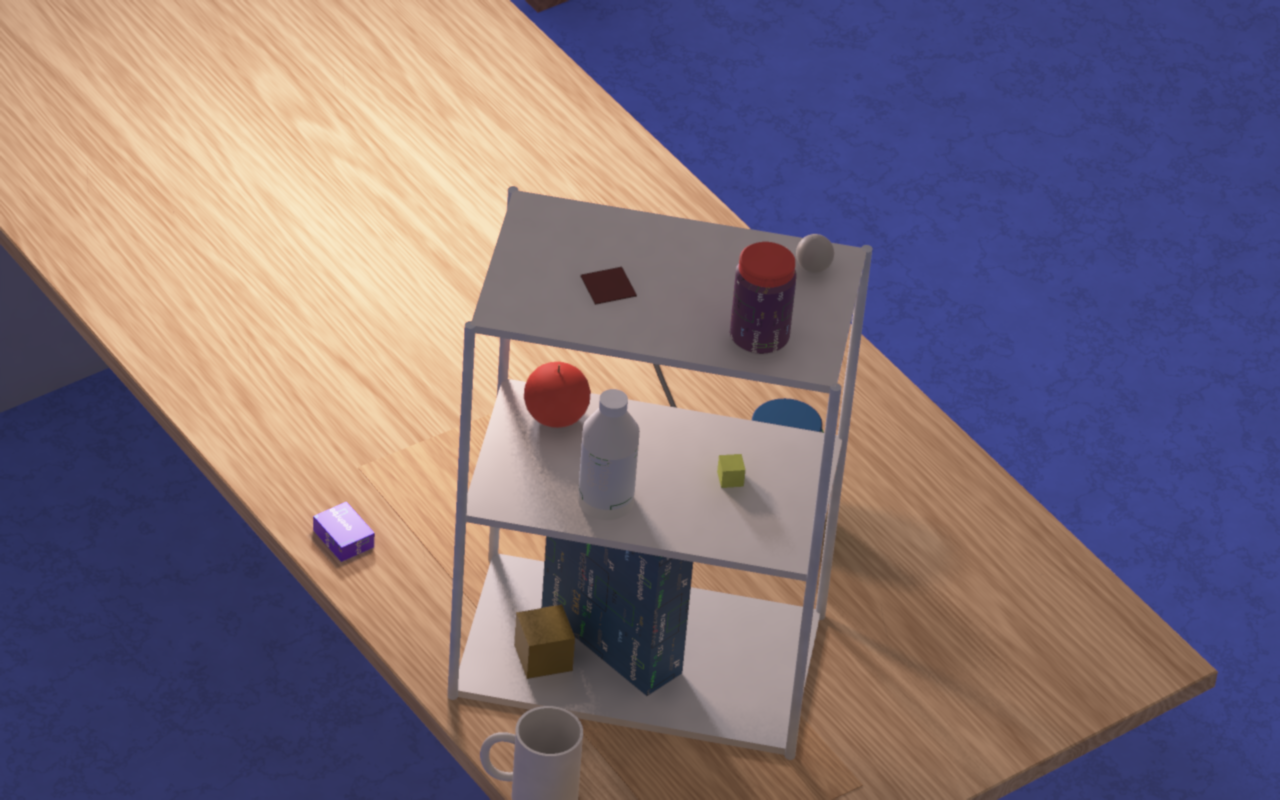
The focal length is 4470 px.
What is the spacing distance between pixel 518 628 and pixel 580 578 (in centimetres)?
9.1

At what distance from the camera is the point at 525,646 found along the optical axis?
493.2 cm

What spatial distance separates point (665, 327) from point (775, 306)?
0.435 feet

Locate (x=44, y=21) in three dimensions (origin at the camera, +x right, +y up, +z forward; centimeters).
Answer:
(-76.6, 48.7, 575.6)

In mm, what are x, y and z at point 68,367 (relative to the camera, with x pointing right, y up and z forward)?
(-809, 46, 6332)

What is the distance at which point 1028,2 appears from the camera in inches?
280.71

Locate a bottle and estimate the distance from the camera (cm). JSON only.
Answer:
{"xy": [609, 459], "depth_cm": 469.3}

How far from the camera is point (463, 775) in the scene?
19.228 ft

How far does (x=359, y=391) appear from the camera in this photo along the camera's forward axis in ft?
17.352

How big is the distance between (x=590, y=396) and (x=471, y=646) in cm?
34.1

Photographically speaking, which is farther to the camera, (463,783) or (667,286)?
(463,783)

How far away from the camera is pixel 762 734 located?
16.118 ft

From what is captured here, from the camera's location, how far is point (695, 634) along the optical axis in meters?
5.017

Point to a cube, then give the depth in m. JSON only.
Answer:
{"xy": [731, 470], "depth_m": 4.785}

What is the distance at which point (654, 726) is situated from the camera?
16.123 feet

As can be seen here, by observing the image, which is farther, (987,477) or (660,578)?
(987,477)

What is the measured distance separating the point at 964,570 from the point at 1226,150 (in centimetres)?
192.5

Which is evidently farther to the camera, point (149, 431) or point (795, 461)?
point (149, 431)

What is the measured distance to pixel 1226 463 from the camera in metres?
6.381
